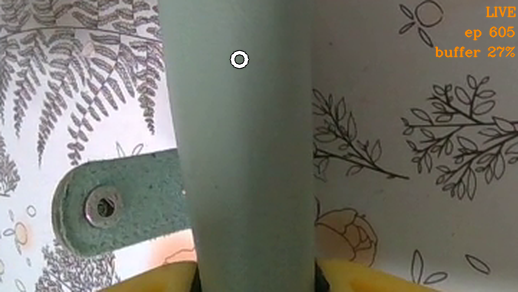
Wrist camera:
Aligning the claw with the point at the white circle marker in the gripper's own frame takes 3 mm left and 45 mm up.
